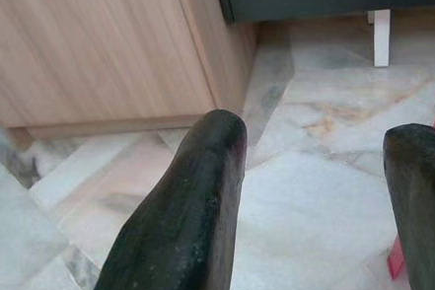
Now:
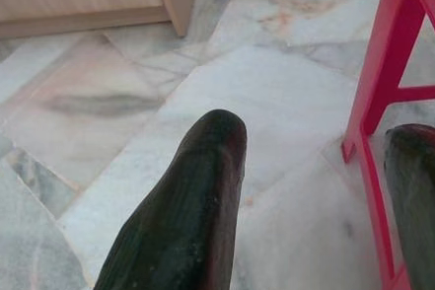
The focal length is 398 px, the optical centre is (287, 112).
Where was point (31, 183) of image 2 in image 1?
[82, 283]
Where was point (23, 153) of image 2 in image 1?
[77, 251]
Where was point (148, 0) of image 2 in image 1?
[203, 109]
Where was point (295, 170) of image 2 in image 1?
[341, 283]
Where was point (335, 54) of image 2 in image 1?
[378, 163]
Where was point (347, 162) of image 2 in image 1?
[395, 278]
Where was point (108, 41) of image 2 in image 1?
[162, 142]
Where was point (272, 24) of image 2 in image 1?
[316, 130]
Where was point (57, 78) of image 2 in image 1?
[114, 176]
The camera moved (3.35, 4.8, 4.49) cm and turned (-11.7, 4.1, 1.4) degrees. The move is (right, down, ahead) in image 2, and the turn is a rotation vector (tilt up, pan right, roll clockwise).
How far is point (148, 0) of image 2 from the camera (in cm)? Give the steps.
Match in image 1: (203, 109)
Lens distortion: small
Without the rotation = (203, 109) rotated by (11.7, -4.1, -1.4) degrees = (169, 28)
Parallax in y = 28 − 0 = 28 px
Pixels from centre = 28 − 112 = -84 px
Depth = (focal length × move down − pixels from centre × move ahead) ÷ parallax = (398 × 4.8 − (-84) × 4.49) ÷ 28 = (1910.4 − (-377.16)) ÷ 28 = 2287.56 ÷ 28 = 81.7 cm
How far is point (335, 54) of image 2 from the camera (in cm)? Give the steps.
Match in image 1: (378, 163)
Lens distortion: small
Without the rotation = (378, 163) rotated by (11.7, -4.1, -1.4) degrees = (348, 79)
Parallax in y = 79 − 54 = 25 px
Pixels from centre = 79 − 112 = -33 px
Depth = (focal length × move down − pixels from centre × move ahead) ÷ parallax = (398 × 4.8 − (-33) × 4.49) ÷ 25 = (1910.4 − (-148.17)) ÷ 25 = 2058.57 ÷ 25 = 82.3 cm
